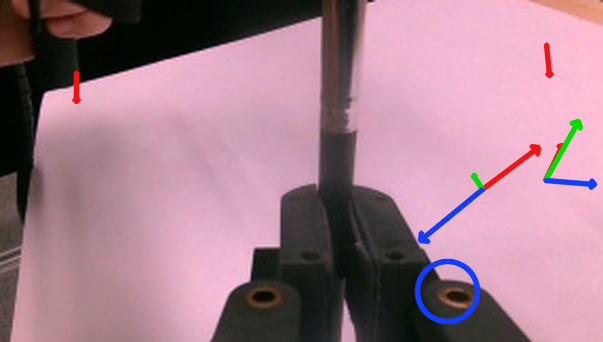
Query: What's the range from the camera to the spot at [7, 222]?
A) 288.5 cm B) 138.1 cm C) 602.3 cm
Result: B) 138.1 cm
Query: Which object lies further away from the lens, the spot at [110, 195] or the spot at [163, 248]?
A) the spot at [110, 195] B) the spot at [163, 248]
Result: A) the spot at [110, 195]
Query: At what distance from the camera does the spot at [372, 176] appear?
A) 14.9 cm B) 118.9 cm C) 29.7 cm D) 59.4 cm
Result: C) 29.7 cm
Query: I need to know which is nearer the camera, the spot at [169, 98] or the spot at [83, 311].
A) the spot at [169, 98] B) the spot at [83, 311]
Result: B) the spot at [83, 311]
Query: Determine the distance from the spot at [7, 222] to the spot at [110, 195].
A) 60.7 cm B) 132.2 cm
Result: B) 132.2 cm
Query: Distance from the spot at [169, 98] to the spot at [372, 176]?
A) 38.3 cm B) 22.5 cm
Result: B) 22.5 cm
